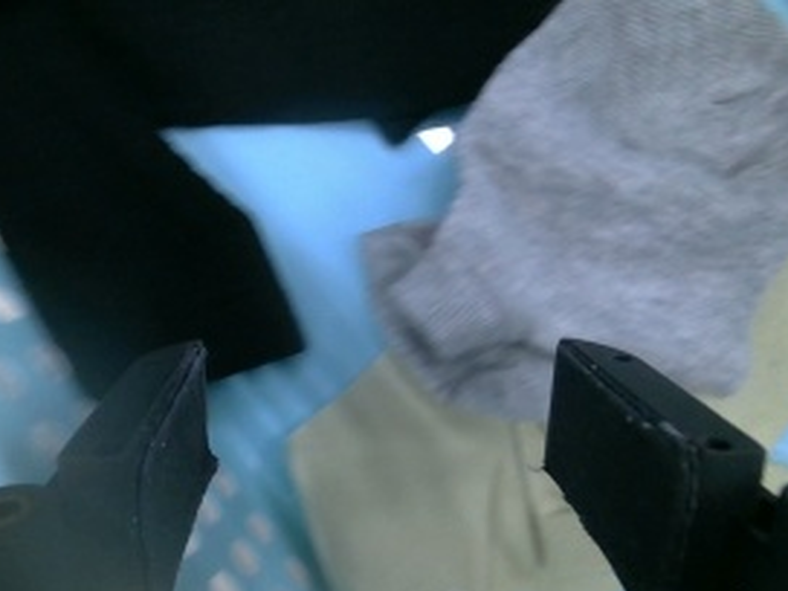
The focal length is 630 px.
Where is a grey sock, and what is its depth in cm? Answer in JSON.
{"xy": [650, 137], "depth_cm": 13.9}
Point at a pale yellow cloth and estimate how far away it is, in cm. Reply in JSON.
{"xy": [450, 540], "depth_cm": 16.5}
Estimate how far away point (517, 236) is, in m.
0.13
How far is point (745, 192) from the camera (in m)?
0.13
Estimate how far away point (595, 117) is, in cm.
13.9
